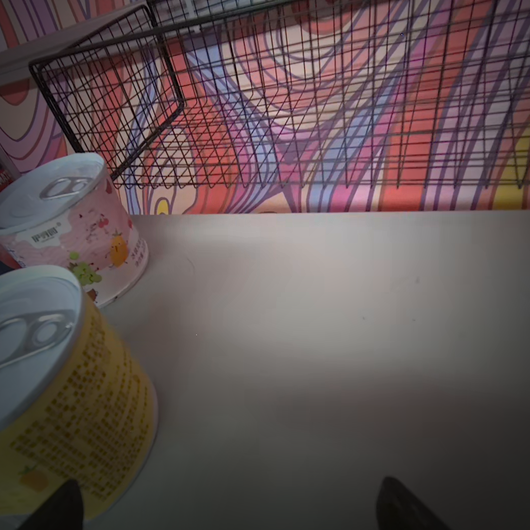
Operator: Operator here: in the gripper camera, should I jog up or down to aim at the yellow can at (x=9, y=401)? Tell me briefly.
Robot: Up, toward the yellow can at (x=9, y=401).
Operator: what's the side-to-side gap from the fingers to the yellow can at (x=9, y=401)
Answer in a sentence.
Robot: It's 5.7cm left.
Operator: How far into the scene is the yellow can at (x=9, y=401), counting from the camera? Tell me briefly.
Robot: 9.4cm from the camera.
